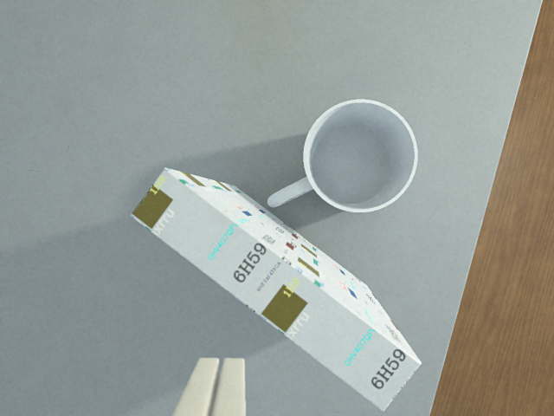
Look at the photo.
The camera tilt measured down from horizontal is 85 deg.
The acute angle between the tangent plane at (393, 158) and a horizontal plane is 85 deg.
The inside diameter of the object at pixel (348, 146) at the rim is 3.2 in.
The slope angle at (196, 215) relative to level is 0 deg.
